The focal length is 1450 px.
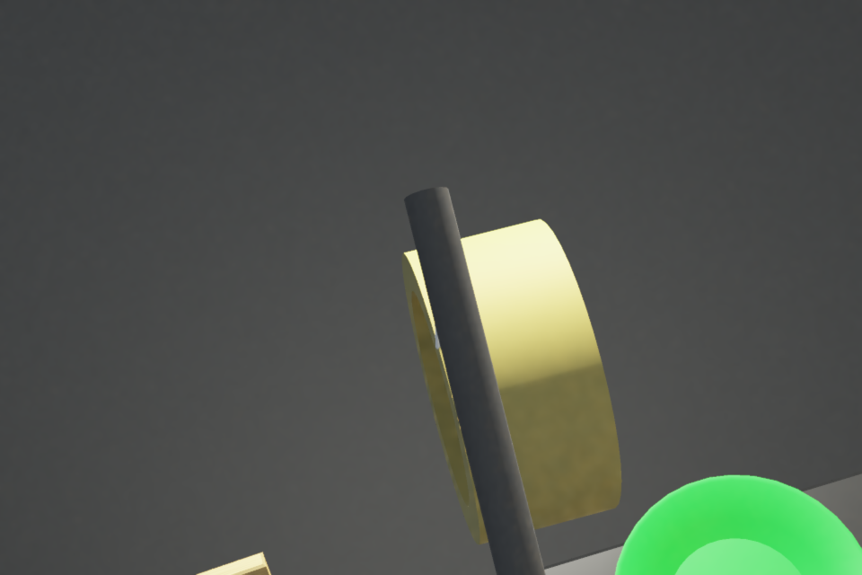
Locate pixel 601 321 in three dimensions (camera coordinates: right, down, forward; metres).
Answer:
(0.179, 0.035, 1.520)

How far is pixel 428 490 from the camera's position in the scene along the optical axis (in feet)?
4.759

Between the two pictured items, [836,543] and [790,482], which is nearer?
[836,543]

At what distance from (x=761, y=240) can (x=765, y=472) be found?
25.8cm

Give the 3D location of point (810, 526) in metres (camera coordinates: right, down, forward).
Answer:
(0.210, 0.132, 0.801)

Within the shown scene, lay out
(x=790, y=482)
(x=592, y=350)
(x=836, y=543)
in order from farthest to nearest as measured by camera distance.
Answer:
(x=790, y=482) → (x=836, y=543) → (x=592, y=350)

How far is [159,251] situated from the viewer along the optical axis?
1561mm

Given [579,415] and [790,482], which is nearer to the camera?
[579,415]

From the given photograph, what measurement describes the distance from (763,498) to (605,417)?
0.386m

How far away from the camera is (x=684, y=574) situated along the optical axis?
803mm

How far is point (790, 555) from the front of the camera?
0.805m

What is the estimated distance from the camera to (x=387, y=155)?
1603mm

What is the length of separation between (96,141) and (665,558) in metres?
1.008

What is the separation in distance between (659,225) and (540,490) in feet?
3.712

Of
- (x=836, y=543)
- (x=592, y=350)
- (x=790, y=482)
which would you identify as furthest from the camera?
(x=790, y=482)

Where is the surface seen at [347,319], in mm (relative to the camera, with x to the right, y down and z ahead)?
(-89, 34, 1526)

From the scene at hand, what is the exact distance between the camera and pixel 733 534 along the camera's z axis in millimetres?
810

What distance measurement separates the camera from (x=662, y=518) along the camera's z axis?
801 mm

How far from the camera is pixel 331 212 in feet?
5.171

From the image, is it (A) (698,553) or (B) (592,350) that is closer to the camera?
(B) (592,350)

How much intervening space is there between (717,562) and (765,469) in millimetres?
672

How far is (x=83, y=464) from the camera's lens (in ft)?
4.813

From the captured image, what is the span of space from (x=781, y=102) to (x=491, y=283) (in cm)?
123.7
